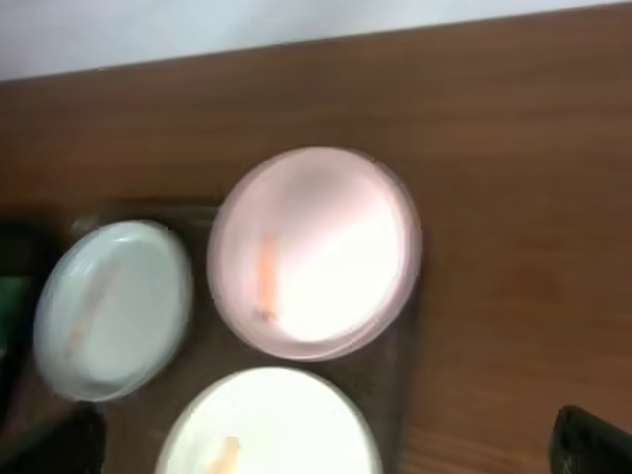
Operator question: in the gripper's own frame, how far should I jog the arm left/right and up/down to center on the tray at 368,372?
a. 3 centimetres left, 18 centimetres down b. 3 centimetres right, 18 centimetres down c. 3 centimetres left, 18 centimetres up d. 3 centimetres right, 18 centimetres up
b. 3 centimetres right, 18 centimetres down
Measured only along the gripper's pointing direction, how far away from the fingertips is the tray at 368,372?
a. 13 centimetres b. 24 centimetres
b. 24 centimetres
